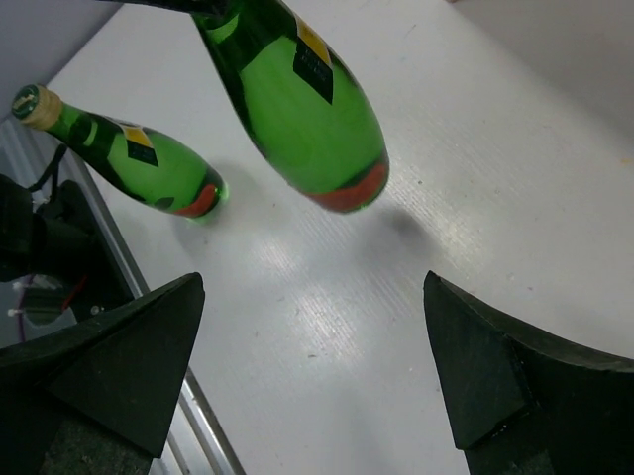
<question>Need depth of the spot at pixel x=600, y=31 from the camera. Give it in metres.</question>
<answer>About 0.321 m.</answer>
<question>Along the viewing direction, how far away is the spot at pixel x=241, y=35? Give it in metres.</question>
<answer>About 0.158 m.</answer>
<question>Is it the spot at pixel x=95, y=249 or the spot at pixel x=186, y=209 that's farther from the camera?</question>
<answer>The spot at pixel x=95, y=249.</answer>
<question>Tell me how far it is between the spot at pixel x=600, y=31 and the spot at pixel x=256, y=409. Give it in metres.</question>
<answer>About 0.438 m.</answer>
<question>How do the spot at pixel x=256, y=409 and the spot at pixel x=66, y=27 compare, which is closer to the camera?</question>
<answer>The spot at pixel x=256, y=409.</answer>
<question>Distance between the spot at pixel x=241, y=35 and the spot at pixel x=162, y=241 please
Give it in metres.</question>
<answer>About 0.317 m.</answer>
